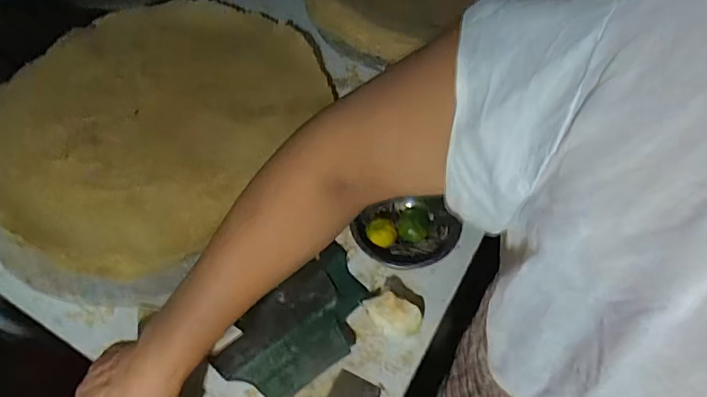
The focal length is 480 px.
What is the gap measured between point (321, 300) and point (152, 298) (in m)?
0.253

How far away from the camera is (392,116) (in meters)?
0.295

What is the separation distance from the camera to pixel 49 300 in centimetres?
71.3

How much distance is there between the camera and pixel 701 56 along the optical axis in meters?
0.147

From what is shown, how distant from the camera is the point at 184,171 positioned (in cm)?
82.9

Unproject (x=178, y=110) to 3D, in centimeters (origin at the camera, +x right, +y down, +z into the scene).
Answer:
(-33.8, -16.9, 93.2)

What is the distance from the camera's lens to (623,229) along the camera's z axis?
0.650 feet

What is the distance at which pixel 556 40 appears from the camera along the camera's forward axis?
0.594 feet

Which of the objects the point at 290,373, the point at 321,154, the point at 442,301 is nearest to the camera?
the point at 321,154

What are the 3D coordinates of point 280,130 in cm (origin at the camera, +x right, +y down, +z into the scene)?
(-13.7, -12.8, 90.6)

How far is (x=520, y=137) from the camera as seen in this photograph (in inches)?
8.41

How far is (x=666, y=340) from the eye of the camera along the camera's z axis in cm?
19.5

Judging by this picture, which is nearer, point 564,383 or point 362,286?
point 564,383

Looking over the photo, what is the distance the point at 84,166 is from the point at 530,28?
84.4 centimetres

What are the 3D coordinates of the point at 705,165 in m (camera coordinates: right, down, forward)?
(0.121, -0.011, 0.167)

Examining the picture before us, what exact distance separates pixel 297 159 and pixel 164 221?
51.0cm

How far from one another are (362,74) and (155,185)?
455 millimetres

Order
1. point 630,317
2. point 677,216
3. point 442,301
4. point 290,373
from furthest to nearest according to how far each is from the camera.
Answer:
point 442,301, point 290,373, point 630,317, point 677,216

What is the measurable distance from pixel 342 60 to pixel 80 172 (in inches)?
21.77

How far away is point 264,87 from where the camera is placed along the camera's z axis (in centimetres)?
93.9

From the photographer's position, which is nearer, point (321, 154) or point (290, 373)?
point (321, 154)

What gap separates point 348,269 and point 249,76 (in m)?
0.440
